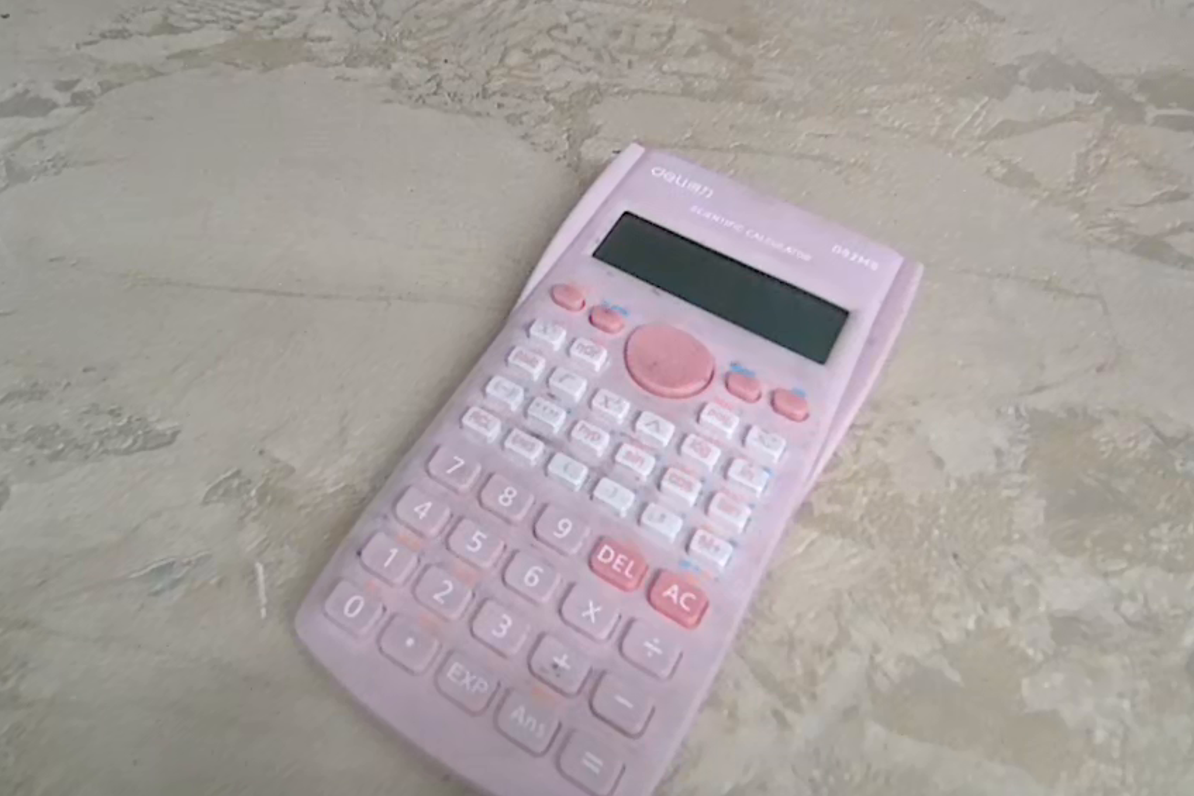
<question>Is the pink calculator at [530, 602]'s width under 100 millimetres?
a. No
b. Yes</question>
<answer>b.</answer>
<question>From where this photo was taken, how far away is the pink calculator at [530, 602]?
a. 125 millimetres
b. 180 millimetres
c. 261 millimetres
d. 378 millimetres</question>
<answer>b.</answer>
